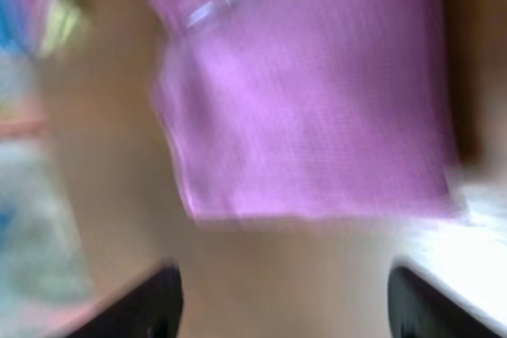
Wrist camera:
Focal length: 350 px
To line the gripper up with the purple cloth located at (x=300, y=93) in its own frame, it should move 0.008 m right and 0.040 m up.
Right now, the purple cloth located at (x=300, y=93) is 0.073 m from the gripper tips.
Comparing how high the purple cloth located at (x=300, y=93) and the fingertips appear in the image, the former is higher.
